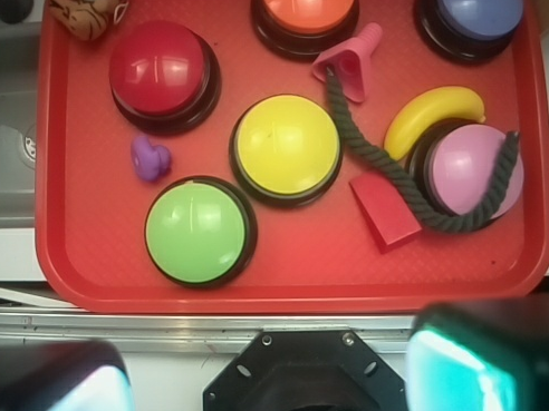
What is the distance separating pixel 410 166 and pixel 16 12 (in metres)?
0.358

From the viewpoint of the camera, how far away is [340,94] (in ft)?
0.933

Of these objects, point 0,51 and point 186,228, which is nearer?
point 186,228

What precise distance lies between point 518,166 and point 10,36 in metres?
0.428

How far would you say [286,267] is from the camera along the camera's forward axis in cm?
28.3

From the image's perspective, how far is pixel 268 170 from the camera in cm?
26.0

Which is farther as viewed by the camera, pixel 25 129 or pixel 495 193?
pixel 25 129

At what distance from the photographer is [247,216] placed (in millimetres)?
265

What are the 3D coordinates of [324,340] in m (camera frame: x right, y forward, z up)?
(0.036, 0.259, -0.097)

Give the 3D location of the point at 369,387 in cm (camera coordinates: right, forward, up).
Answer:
(6.7, 24.8, -12.7)

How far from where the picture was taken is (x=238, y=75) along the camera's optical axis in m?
0.298

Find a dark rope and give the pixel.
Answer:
[381, 159]

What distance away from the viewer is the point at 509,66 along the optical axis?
12.05 inches

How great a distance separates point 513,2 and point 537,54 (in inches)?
1.93

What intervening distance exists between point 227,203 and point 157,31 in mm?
132

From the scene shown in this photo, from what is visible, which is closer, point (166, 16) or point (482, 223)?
point (482, 223)

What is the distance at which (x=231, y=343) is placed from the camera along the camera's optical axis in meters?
0.273

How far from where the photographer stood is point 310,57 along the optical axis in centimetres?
29.3
